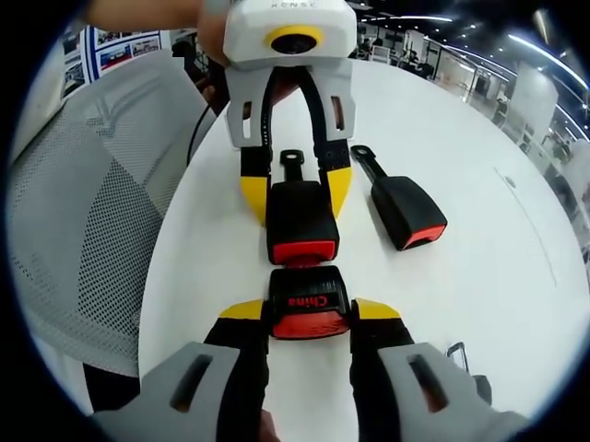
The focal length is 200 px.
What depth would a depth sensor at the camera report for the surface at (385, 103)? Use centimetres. In camera coordinates, the surface at (385, 103) has a depth of 36.5 cm.
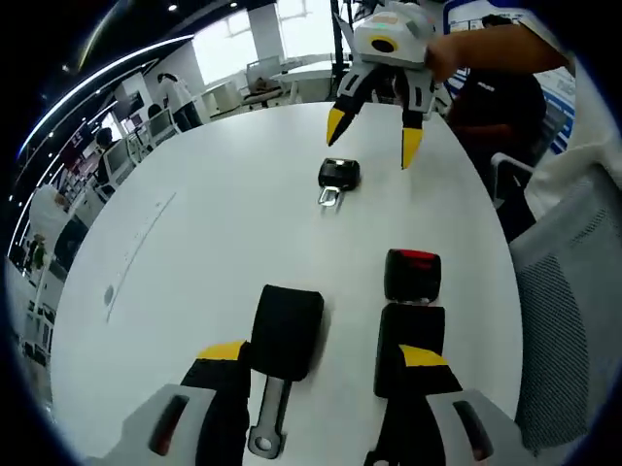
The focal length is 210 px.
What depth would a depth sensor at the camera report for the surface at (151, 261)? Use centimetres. In camera coordinates, the surface at (151, 261) has a depth of 23.5 cm.
